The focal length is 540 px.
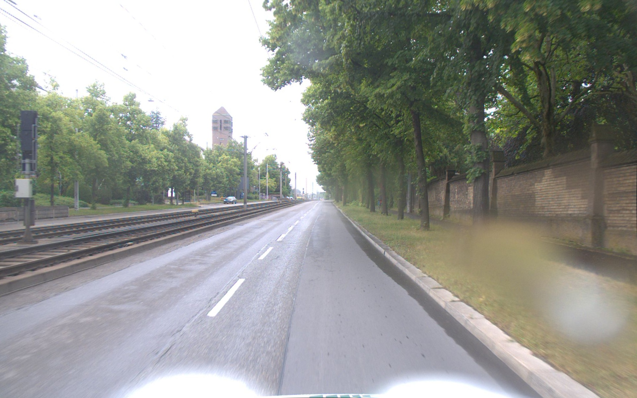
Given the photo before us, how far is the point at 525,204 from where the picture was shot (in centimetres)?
1993

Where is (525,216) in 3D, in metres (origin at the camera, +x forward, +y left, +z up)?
(19.92, -7.50, -0.72)

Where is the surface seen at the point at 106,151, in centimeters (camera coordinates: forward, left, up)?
(4686, 1897, 368)

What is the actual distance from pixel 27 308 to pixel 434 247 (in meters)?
9.45

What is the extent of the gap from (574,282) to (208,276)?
6.38 meters

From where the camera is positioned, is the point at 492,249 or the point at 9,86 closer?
the point at 492,249

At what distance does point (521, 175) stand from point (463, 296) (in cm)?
1405

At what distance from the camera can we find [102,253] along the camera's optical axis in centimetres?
1330

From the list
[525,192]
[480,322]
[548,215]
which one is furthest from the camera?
[525,192]

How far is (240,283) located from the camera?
30.9 ft

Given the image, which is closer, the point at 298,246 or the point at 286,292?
the point at 286,292

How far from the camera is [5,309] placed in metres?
6.84

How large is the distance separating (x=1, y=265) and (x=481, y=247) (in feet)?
35.4

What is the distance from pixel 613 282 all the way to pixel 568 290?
2.19 metres

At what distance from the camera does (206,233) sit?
2092 centimetres

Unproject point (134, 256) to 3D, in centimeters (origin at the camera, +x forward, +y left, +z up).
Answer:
(1289, 454, -138)

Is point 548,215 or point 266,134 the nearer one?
point 548,215

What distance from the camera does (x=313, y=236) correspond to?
20.3 meters

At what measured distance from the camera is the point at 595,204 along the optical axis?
14.2m

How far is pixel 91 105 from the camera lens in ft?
157

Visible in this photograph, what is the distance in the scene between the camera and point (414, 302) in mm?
7815

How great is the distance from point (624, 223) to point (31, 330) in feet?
42.6

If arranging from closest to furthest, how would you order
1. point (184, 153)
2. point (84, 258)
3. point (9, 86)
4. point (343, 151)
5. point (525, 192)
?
point (84, 258), point (525, 192), point (9, 86), point (343, 151), point (184, 153)
